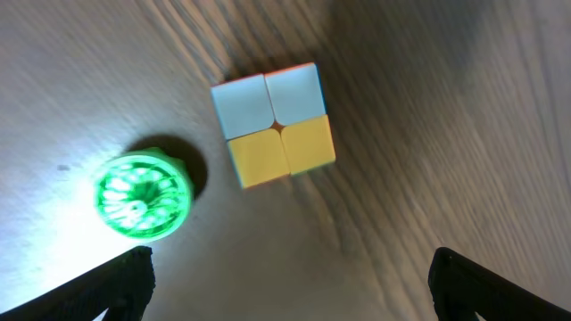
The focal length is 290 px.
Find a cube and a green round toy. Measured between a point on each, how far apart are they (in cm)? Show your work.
Cube: at (256, 150), depth ≈ 13.4 cm
Green round toy: at (144, 185), depth ≈ 15.2 cm
Offset in the image plane ≈ 6.4 cm
Depth offset = 15.2 - 13.4 = 1.8 cm
Distance = √(offset in the image plane² + depth offset²) = √(6.4² + 1.8²) = 6.6 cm
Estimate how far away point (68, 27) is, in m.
0.149
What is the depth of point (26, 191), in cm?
16.3
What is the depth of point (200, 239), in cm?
19.4
